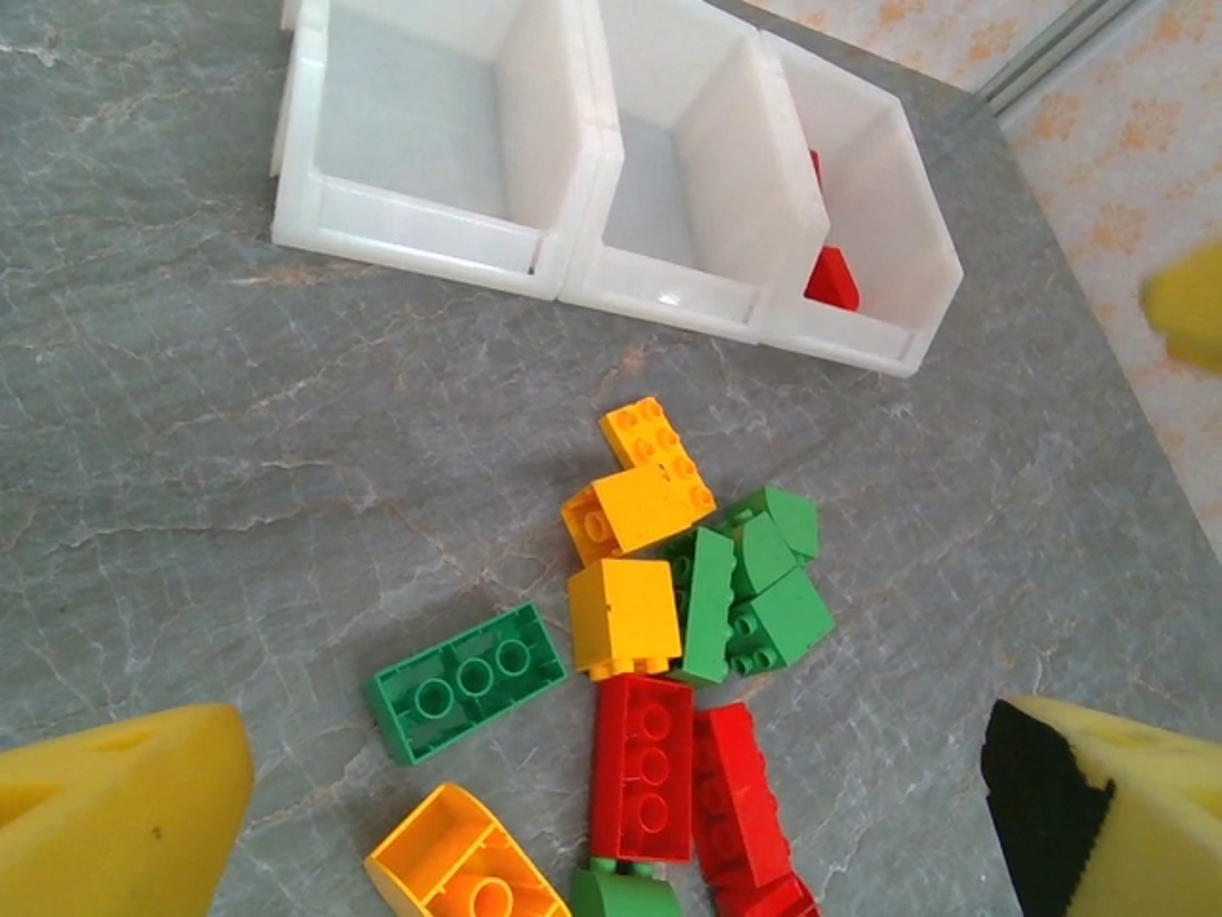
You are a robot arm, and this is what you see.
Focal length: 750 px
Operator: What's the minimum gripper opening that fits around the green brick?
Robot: 1.3 inches
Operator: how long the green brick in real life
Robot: 2.6 inches
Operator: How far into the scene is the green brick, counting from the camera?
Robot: 10.5 inches
